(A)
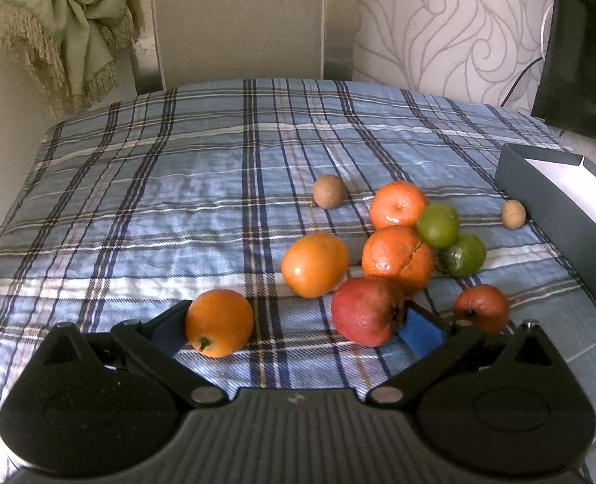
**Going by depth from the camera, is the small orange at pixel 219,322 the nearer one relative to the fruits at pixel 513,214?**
Yes.

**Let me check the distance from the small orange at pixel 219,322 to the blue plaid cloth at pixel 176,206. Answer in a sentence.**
The straight-line distance between the small orange at pixel 219,322 and the blue plaid cloth at pixel 176,206 is 5.1 in.

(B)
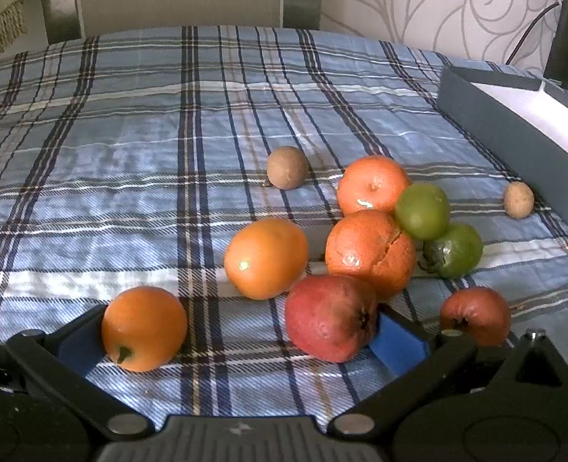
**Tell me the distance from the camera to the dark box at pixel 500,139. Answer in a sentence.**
The depth of the dark box at pixel 500,139 is 10.5 in.

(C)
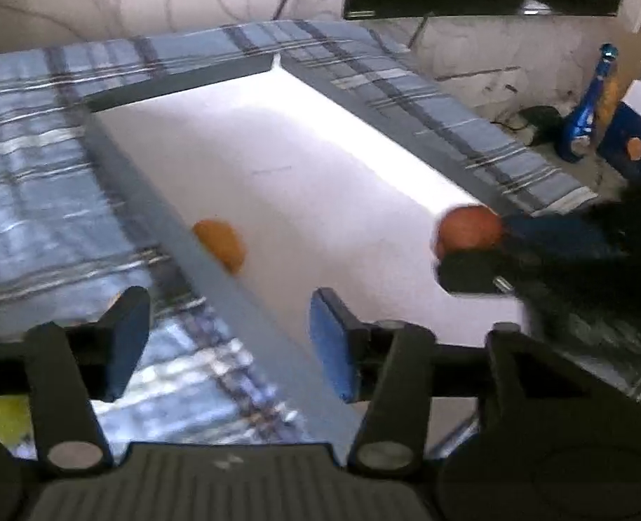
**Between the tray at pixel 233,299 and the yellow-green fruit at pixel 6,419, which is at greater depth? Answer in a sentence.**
Between the yellow-green fruit at pixel 6,419 and the tray at pixel 233,299, the one that lies farther from the camera is the tray.

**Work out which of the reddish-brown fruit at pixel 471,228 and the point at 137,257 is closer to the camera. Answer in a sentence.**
Looking at the reddish-brown fruit at pixel 471,228 and the point at 137,257, what sits nearer the lens is the reddish-brown fruit at pixel 471,228.

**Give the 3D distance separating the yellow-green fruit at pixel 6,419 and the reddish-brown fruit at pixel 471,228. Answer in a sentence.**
The yellow-green fruit at pixel 6,419 and the reddish-brown fruit at pixel 471,228 sit about 8.1 in from each other.

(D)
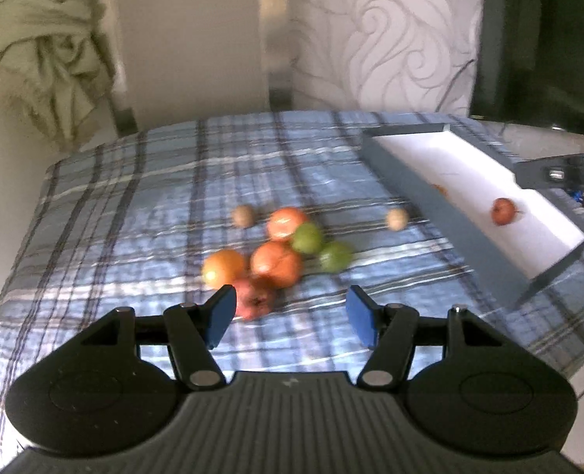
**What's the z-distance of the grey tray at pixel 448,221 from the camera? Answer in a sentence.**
The grey tray at pixel 448,221 has a depth from the camera of 10.0 in.

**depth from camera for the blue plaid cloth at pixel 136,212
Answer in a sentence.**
The depth of the blue plaid cloth at pixel 136,212 is 12.9 in.

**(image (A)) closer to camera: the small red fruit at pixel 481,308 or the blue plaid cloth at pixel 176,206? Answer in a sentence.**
Out of the small red fruit at pixel 481,308 and the blue plaid cloth at pixel 176,206, closest to the camera is the small red fruit.

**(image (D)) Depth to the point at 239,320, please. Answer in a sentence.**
The z-distance from the camera to the point at 239,320 is 8.4 in.

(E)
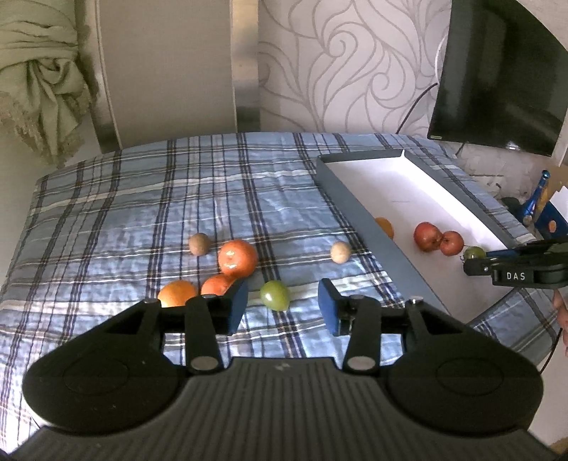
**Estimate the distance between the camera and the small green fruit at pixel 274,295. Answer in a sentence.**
The small green fruit at pixel 274,295 appears at a camera distance of 9.0 in.

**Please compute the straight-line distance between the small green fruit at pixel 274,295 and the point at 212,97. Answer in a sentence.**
The estimated distance from the point at 212,97 to the small green fruit at pixel 274,295 is 18.0 in.

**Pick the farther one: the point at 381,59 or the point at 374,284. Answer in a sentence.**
In this photo, of the point at 381,59 and the point at 374,284, the more distant one is the point at 381,59.

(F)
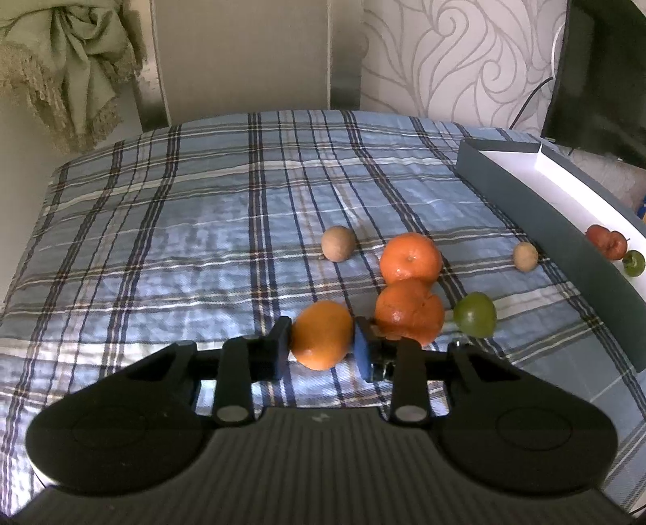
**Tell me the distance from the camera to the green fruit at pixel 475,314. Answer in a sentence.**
The depth at the green fruit at pixel 475,314 is 6.2 in.

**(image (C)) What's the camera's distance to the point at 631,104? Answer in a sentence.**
Relative to the camera, the point at 631,104 sits at a depth of 45.8 in.

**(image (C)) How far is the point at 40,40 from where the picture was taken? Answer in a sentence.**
The distance between the lens and the point at 40,40 is 20.2 in.

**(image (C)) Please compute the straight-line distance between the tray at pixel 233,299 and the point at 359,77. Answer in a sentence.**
The 3D distance between the tray at pixel 233,299 and the point at 359,77 comes to 12.8 in.

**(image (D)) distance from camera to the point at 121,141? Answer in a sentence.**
Relative to the camera, the point at 121,141 sits at a depth of 16.6 in.

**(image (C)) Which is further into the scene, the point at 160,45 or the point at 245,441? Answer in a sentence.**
Of the pair the point at 160,45 and the point at 245,441, the one farther out is the point at 160,45.

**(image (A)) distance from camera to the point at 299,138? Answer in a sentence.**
The point at 299,138 lies at roughly 12.1 in from the camera.

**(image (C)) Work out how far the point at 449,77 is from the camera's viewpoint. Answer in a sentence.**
The depth at the point at 449,77 is 38.9 in.

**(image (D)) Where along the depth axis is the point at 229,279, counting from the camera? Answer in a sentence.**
The point at 229,279 appears at a camera distance of 9.0 in.

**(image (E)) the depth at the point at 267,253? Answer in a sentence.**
The camera is separated from the point at 267,253 by 11.4 in.

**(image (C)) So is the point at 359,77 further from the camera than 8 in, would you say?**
Yes.

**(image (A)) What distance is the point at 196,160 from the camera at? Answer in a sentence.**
Seen from the camera, the point at 196,160 lies at a depth of 10.8 in.

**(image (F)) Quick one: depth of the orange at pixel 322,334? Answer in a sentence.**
The depth of the orange at pixel 322,334 is 5.2 in.

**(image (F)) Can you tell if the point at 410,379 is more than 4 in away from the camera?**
No.

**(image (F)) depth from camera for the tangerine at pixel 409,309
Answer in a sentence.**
The camera sees the tangerine at pixel 409,309 at a depth of 5.8 in.

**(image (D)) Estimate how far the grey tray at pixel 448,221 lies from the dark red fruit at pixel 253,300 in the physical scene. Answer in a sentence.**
The direct distance between the dark red fruit at pixel 253,300 and the grey tray at pixel 448,221 works out to 7.7 in.

